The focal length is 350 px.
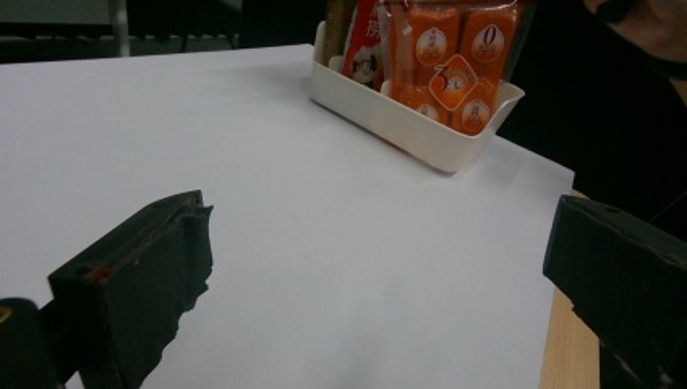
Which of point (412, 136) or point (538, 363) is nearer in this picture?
point (538, 363)

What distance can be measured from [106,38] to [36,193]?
90.29 inches

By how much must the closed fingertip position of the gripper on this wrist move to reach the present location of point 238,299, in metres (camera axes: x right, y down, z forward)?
(-0.068, 0.051, 0.084)

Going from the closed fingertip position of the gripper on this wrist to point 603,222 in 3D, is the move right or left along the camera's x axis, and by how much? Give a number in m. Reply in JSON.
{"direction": "right", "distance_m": 0.044}

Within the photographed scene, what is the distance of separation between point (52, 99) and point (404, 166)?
0.329 metres

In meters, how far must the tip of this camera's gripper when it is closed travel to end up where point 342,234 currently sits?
0.154

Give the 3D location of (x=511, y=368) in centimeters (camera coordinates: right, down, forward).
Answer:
(10.1, 10.5, 21.1)

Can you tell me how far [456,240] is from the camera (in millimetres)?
298

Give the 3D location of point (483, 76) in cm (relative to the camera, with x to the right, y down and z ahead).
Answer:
(13.9, -11.8, 34.9)

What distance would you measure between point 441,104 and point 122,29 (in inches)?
68.37

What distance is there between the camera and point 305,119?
0.405 metres

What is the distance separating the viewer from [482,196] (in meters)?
0.374

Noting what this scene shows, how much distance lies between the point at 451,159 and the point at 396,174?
0.063m

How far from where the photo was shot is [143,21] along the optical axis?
207.7cm

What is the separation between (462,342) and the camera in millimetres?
216

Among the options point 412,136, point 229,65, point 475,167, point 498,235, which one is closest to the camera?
point 498,235

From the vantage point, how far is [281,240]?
24.2cm

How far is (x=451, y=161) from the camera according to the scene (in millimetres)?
373

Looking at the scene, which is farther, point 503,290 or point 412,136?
point 412,136

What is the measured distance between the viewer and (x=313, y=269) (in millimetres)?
230

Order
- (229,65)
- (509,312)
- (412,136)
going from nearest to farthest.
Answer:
1. (509,312)
2. (412,136)
3. (229,65)

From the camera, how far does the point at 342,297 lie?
0.715 feet

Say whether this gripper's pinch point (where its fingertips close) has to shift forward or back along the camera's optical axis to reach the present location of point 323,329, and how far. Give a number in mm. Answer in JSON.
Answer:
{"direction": "forward", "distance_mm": 83}

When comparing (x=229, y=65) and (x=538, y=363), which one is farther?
(x=229, y=65)

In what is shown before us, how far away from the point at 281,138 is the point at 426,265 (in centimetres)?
18.9

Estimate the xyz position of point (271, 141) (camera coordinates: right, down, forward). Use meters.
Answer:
(-0.071, -0.052, 0.346)

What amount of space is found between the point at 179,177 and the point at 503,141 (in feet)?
1.509
